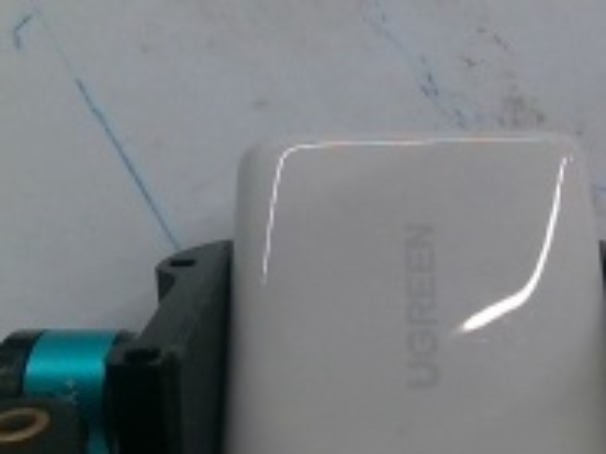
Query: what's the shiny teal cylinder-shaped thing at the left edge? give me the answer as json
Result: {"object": "teal metallic cylindrical part, seemingly part of the gripper"}
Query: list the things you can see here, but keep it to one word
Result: charger
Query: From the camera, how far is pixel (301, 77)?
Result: approximately 13.4 centimetres
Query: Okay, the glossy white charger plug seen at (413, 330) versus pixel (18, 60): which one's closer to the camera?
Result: the glossy white charger plug seen at (413, 330)
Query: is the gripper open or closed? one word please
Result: open
